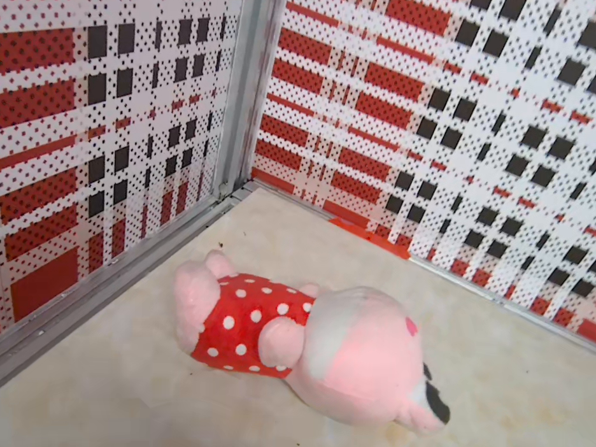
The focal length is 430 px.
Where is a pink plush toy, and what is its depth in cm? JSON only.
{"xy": [337, 341], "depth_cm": 27.9}
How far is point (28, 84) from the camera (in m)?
0.289
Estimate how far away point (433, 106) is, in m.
0.501
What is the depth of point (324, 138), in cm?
56.5
